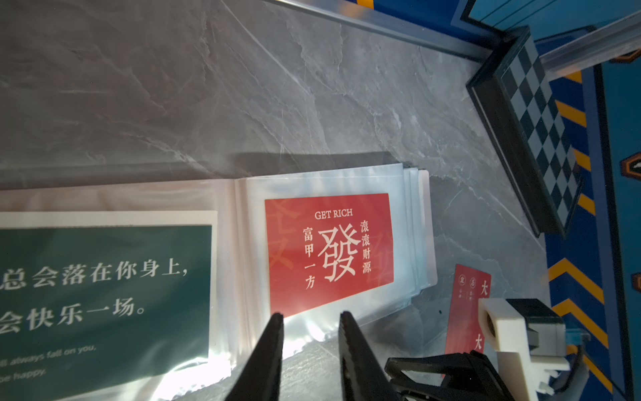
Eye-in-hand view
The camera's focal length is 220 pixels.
Trading the positions of the dark green card at pixel 105,291 and the red card at pixel 330,241, which of them, the red card at pixel 330,241 or the dark green card at pixel 105,291, moves to the left?
the red card
When the dark green card at pixel 105,291 is spotted after the red card at pixel 330,241 during a straight side-to-side glance across the photo, toward which side, right or left, is the glance moving?
left
Of the statements the dark green card at pixel 105,291 is nearer or the red card at pixel 330,241 is nearer, regarding closeness to the lens, which one holds?
the dark green card is nearer
